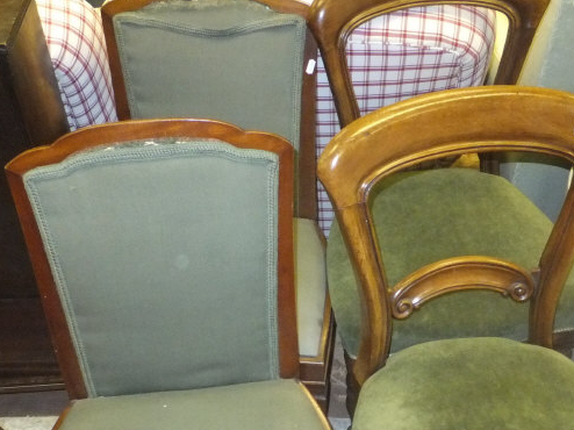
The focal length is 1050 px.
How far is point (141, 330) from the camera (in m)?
1.52
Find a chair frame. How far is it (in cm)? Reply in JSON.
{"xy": [472, 272], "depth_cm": 150.7}
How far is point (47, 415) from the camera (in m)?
2.12
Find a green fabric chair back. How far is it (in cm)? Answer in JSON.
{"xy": [164, 263], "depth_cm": 145.5}
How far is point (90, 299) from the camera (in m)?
1.48
